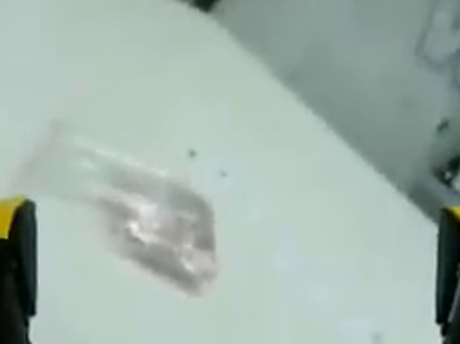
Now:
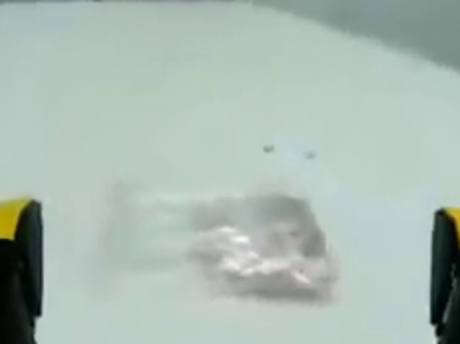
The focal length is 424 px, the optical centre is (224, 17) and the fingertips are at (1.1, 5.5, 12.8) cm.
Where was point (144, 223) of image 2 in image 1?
[70, 161]
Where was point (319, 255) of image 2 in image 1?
[208, 252]
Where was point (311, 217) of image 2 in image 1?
[211, 221]
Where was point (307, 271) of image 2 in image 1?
[194, 261]
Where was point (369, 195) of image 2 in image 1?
[262, 229]
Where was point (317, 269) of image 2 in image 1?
[203, 263]
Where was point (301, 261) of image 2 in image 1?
[191, 250]
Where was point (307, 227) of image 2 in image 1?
[205, 227]
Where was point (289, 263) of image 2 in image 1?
[180, 248]
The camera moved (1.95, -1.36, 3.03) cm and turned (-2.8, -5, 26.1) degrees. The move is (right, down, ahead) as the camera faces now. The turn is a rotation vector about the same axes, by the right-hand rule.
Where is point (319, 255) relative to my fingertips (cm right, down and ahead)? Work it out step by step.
Match in image 1: (208, 252)
Lens distortion: too large to triangulate
Depth ~ 19.9 cm
Right of the camera ~ 5.1 cm
Down from the camera ~ 12.9 cm
Offset = (right, down, depth) - fingertips = (5.1, 12.9, 19.9) - (1.1, 5.5, 12.8) = (4.0, 7.4, 7.1) cm
If I closed now, would that point be between the fingertips? no
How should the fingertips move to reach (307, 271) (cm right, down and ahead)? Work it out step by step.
Match in image 1: (194, 261)
Lens distortion: too large to triangulate
Depth ~ 18.9 cm
Right of the camera ~ 4.3 cm
Down from the camera ~ 13.3 cm
Offset = (right, down, depth) - fingertips = (4.3, 13.3, 18.9) - (1.1, 5.5, 12.8) = (3.2, 7.8, 6.1) cm
If I closed now, would that point be between the fingertips? no
